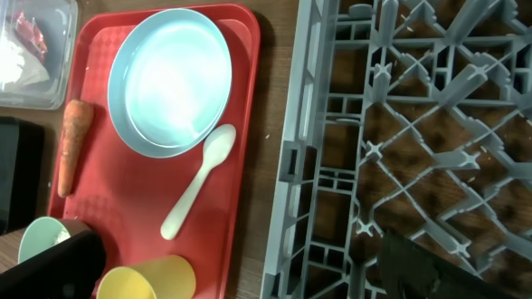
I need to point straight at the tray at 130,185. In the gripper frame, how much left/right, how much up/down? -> The alignment correction needed for the tray at 130,185 in the gripper's own frame is 0.146 m to the left and 0.148 m down.
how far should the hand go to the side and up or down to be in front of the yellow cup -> The gripper is lined up with the yellow cup once it moves 0.079 m to the left and 0.172 m down.
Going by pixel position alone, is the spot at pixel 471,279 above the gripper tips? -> No.
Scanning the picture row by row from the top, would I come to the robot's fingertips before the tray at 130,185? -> No.
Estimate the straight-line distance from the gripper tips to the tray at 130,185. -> The distance from the fingertips to the tray at 130,185 is 0.329 m.
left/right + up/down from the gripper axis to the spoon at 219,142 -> To line the gripper up with the spoon at 219,142 in its own frame, it should move 0.024 m to the left and 0.071 m down.
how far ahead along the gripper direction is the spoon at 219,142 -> To be level with the spoon, the gripper must still advance 0.227 m.
